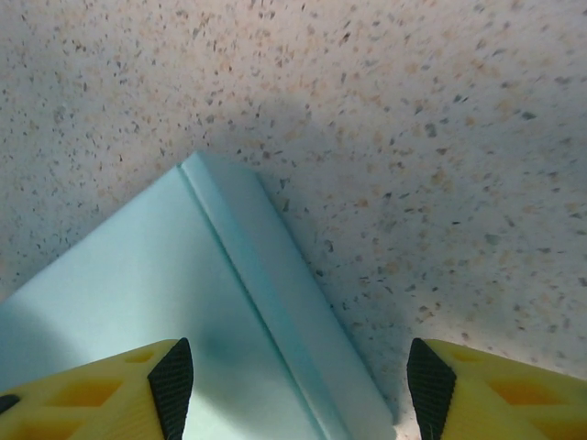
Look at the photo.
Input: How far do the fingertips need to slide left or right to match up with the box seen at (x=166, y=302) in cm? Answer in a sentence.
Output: Laterally, the box seen at (x=166, y=302) lies away from the gripper tips by 4.0 cm to the left.
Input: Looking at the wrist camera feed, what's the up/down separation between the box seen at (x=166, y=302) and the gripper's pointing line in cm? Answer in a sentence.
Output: To bring the jaws onto the box seen at (x=166, y=302) vertically in the wrist view, the gripper should travel 0.4 cm up.
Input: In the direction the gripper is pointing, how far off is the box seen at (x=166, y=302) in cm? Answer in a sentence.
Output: The along-axis distance from the fingertips to the box seen at (x=166, y=302) works out to 1.7 cm.
